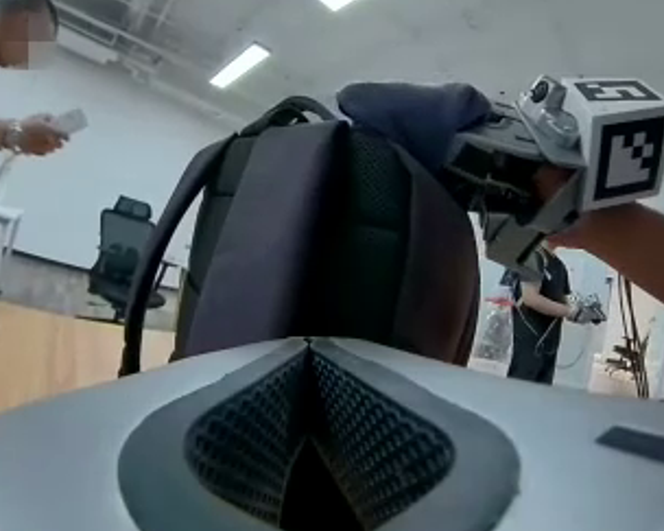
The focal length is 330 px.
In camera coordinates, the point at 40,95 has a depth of 2.98 meters.
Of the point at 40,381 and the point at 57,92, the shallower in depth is the point at 40,381.
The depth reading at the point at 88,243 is 3.80 meters.
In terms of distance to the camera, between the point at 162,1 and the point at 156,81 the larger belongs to the point at 156,81.
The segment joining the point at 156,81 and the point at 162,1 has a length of 1.11 meters.
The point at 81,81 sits 3.27 meters from the camera.
